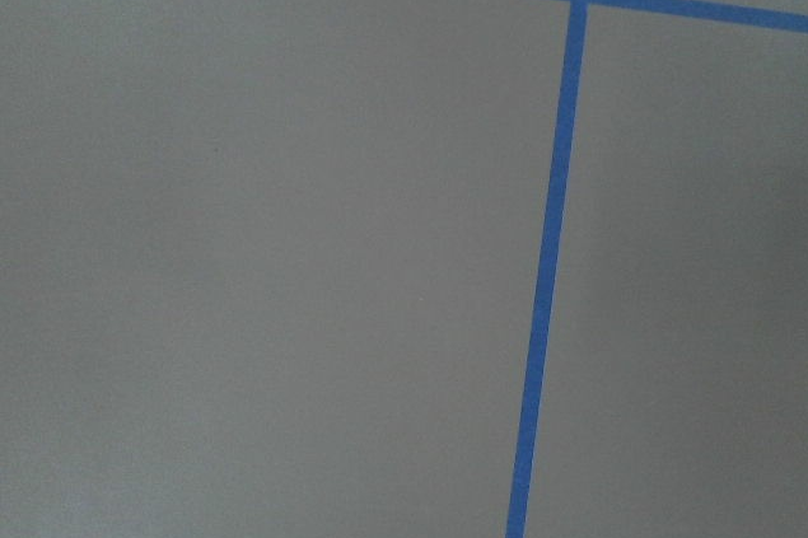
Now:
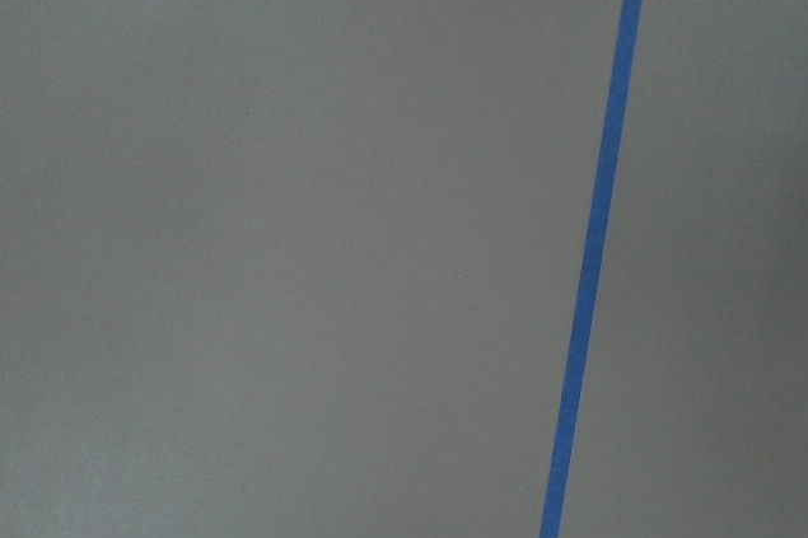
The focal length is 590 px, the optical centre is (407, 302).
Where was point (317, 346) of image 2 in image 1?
[293, 362]
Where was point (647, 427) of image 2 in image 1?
[605, 440]
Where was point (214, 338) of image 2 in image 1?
[196, 354]
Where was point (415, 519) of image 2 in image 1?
[385, 526]
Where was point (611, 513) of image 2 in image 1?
[571, 521]
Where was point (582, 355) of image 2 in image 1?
[542, 371]
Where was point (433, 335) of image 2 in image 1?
[402, 351]
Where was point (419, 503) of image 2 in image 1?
[389, 510]
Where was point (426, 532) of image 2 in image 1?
out of view
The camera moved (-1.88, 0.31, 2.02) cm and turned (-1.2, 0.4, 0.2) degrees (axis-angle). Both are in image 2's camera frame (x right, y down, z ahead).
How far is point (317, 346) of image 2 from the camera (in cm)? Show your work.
In image 1: (293, 362)
Lens distortion: small
With the camera's turn undone = (293, 362) rotated by (1.2, -0.4, -0.2) degrees = (289, 350)
Shift in x = 289 - 317 = -28 px
Pixels from centre = 289 - 407 = -118 px
Depth = (focal length · move right - pixels from centre · move ahead) / shift = (590 · (-1.88) - (-118) · 2.02) / (-28) = (-1109.2 - (-238.36)) / (-28) = -870.84 / (-28) = 31.1 cm
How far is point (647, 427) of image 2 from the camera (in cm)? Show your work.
In image 1: (605, 440)
Lens distortion: small
With the camera's turn undone = (605, 440) rotated by (1.2, -0.4, -0.2) degrees = (600, 426)
Shift in x = 600 - 647 = -47 px
Pixels from centre = 600 - 407 = 193 px
Depth = (focal length · move right - pixels from centre · move ahead) / shift = (590 · (-1.88) - 193 · 2.02) / (-47) = (-1109.2 - 389.86) / (-47) = -1499.06 / (-47) = 31.9 cm
